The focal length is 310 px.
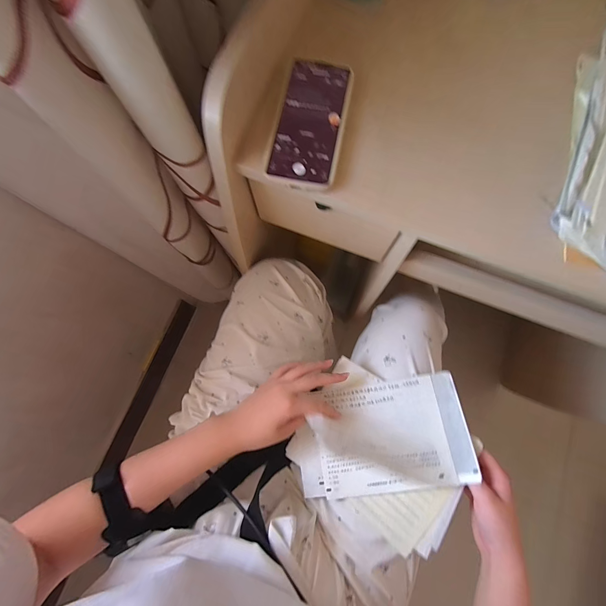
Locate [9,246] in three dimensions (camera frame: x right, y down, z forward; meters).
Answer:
(-0.433, -0.083, 0.470)

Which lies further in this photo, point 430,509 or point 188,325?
point 188,325

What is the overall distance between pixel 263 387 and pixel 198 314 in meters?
0.717

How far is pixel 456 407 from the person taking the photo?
0.380 m

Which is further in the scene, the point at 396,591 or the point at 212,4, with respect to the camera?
the point at 212,4

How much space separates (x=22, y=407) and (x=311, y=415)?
21.37 inches

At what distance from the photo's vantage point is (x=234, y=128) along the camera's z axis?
32.0 cm

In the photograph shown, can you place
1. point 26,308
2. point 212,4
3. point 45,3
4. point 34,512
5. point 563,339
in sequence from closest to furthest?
point 45,3
point 34,512
point 212,4
point 26,308
point 563,339

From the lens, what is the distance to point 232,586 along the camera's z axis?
0.255m

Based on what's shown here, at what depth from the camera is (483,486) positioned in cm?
34.1

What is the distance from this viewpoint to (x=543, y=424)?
1042 millimetres

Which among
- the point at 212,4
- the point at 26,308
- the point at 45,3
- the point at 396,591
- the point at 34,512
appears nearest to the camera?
the point at 45,3

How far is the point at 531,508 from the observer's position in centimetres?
103.8

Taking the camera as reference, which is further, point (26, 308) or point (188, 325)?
point (188, 325)

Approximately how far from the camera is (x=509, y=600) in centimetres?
29.9

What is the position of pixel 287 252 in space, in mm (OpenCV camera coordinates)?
(-44, -147, 908)

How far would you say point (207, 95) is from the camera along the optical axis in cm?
28.3

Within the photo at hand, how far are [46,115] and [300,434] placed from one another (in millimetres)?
427

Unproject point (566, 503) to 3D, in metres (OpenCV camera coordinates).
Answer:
(0.865, 0.658, 0.958)

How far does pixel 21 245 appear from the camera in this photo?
1.607 feet

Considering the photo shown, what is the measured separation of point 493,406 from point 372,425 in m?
1.053

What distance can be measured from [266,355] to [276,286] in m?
0.114

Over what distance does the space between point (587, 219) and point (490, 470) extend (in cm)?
29.7
